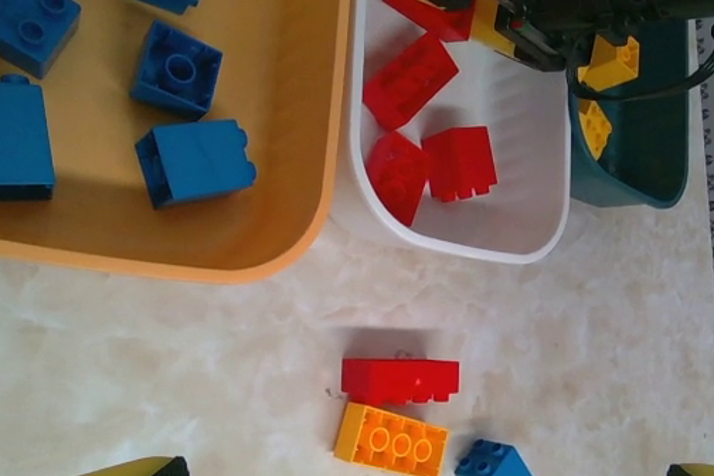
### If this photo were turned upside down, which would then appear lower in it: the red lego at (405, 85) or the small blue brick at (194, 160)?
The red lego

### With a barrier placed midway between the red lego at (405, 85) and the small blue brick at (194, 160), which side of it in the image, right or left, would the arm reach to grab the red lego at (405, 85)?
Right

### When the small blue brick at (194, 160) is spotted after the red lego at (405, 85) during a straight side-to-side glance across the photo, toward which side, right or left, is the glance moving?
Left

